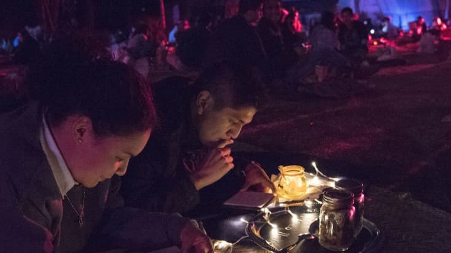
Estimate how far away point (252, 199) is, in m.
2.559
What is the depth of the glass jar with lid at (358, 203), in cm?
212.3
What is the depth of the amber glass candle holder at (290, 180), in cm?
268.8
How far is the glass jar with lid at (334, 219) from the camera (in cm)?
201.0
